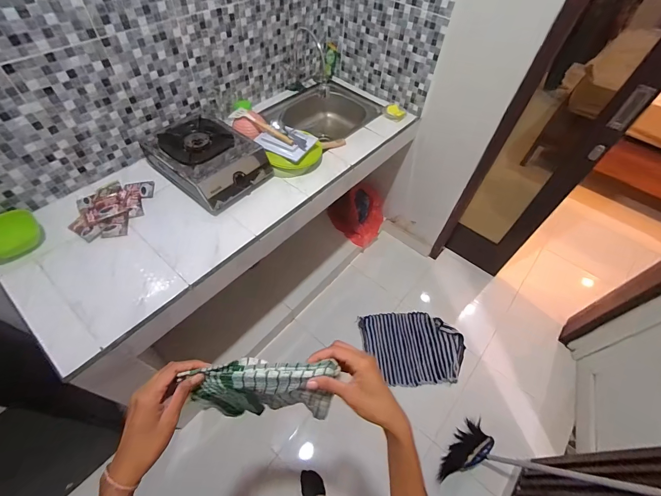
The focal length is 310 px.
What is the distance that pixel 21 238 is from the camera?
86.9 cm

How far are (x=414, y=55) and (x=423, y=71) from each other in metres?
0.073

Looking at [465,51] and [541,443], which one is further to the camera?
[541,443]

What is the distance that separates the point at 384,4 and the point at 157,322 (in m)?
1.395

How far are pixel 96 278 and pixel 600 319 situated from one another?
6.613 ft

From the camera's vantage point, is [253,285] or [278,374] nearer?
[278,374]

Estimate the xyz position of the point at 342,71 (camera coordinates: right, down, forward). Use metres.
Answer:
(0.058, -0.865, 1.539)

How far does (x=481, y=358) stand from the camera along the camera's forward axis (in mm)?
1550

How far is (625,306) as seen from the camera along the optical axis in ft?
4.481

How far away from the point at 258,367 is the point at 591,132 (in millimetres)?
1483

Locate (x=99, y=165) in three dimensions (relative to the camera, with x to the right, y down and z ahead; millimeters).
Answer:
(-770, -275, 1045)

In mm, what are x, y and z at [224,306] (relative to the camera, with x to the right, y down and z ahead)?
(-493, 271, 1463)

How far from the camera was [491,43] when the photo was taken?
1.114 m

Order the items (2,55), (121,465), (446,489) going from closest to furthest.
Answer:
(121,465) → (2,55) → (446,489)

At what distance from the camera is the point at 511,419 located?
137.5cm

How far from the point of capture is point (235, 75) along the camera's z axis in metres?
1.236

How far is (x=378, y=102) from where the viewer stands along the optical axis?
1.488 m

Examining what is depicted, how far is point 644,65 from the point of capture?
99.4 cm

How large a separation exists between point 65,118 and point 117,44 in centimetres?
26.2

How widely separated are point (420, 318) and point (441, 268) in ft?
1.401

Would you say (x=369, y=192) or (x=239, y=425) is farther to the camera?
(x=369, y=192)

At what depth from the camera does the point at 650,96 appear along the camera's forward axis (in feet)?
3.301

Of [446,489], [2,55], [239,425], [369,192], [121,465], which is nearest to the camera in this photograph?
[121,465]
